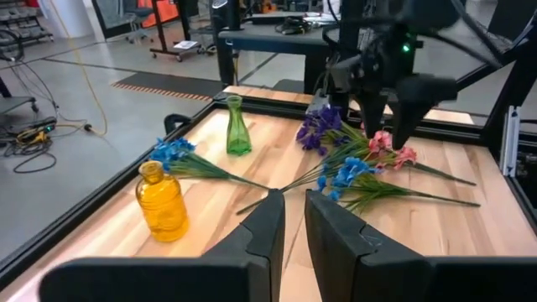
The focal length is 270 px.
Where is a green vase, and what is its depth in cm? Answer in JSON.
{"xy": [239, 146], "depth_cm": 62.8}
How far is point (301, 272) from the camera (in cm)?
38.7
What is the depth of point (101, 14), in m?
4.728
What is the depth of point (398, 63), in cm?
34.9
